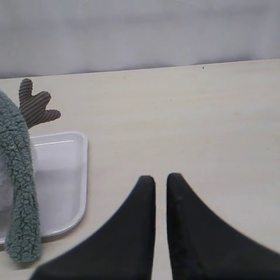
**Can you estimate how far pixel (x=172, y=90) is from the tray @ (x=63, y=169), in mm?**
284 mm

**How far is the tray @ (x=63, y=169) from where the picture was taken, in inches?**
16 in

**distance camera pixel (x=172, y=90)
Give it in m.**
0.58 m

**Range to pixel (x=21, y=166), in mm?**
293 mm

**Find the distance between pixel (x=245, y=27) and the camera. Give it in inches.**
26 in

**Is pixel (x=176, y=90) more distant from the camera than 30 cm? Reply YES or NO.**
YES

